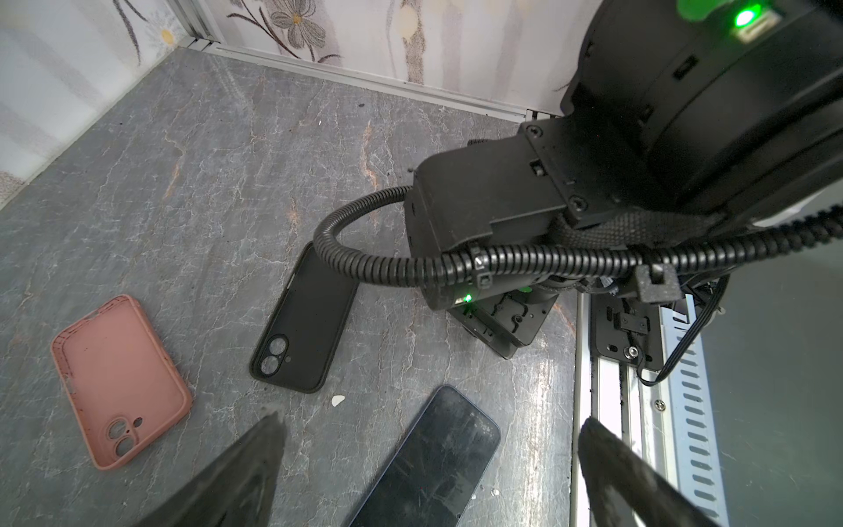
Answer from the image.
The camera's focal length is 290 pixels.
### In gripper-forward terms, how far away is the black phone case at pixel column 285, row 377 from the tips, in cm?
about 15.1 cm

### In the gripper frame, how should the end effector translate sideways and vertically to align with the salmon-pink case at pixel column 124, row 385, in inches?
11.4 in left / 5.4 in down

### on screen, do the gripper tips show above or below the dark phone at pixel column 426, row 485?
above

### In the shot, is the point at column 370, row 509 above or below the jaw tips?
below

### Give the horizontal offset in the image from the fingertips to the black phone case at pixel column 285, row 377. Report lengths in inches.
5.6 in left

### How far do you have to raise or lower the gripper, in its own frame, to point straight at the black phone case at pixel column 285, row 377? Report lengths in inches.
5.5 in down

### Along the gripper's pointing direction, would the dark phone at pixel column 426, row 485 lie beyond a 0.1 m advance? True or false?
false

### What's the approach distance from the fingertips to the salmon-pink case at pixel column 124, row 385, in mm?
about 143 mm

